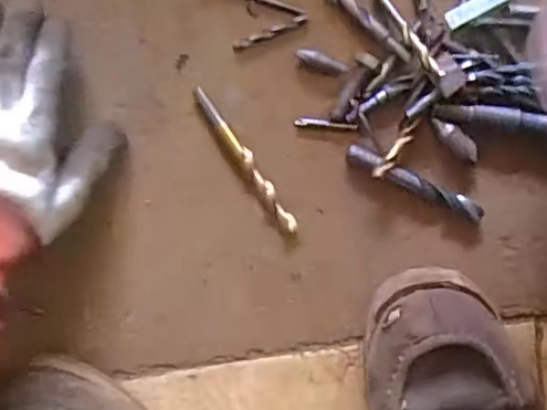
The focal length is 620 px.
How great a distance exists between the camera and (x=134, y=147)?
1.506ft

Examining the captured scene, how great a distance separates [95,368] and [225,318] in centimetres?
10.8

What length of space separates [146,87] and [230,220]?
118 millimetres

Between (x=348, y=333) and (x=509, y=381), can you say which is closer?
(x=509, y=381)

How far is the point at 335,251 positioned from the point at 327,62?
141mm

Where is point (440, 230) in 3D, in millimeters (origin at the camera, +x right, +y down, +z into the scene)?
(123, 18, 470)

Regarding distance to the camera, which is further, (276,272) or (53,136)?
(276,272)

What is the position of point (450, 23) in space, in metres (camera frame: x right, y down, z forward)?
(0.123, -0.127, 0.431)

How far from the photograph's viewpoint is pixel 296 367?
1.600 ft

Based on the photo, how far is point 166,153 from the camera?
45.9 cm

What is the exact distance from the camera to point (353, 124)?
448 mm

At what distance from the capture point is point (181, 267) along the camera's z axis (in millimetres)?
474

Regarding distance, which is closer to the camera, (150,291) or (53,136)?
(53,136)

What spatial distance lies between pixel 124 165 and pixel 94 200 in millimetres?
35

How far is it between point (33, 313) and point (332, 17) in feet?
1.035

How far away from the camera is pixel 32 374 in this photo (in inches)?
16.85

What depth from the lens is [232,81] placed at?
449mm

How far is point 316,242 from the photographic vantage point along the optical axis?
18.54 inches

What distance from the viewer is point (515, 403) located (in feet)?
1.439

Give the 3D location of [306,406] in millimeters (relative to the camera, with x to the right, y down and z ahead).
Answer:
(25, 154, 495)

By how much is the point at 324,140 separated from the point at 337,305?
12.6 cm
